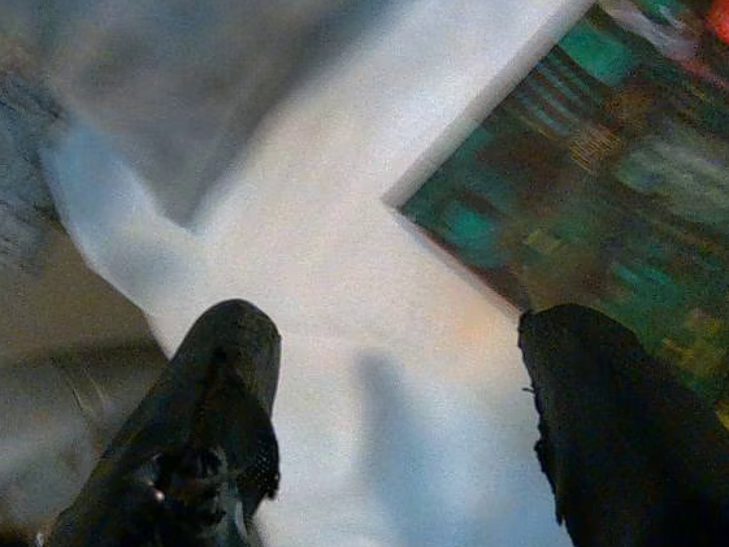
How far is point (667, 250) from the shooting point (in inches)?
5.87

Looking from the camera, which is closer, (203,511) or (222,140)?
(203,511)

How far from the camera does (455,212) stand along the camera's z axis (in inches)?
6.70

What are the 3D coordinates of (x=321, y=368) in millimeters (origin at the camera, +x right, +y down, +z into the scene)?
(-15, 33, 182)

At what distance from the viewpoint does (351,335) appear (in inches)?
7.01

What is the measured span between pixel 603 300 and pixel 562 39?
87 mm

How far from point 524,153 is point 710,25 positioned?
2.52 inches

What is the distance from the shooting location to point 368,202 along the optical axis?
0.186 meters

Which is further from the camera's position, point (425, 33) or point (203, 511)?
point (425, 33)

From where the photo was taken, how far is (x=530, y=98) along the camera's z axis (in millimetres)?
173

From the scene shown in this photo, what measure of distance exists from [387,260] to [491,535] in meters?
0.087

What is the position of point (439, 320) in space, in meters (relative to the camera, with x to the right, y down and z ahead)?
(0.023, 0.015, 0.165)

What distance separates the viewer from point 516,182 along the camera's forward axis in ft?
0.545

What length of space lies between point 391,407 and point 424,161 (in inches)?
3.21

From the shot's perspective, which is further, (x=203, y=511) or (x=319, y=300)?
(x=319, y=300)

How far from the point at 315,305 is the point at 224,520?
4.84 inches

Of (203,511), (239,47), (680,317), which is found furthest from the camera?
(239,47)

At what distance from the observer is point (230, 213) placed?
21.3 cm

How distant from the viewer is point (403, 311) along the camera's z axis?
17.1 centimetres

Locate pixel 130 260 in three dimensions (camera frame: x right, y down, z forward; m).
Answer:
(-0.106, -0.006, 0.241)

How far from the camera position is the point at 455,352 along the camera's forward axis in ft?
0.527

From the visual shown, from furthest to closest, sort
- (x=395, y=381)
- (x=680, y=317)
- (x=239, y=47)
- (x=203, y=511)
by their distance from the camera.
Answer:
(x=239, y=47) → (x=395, y=381) → (x=680, y=317) → (x=203, y=511)

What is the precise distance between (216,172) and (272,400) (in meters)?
0.152
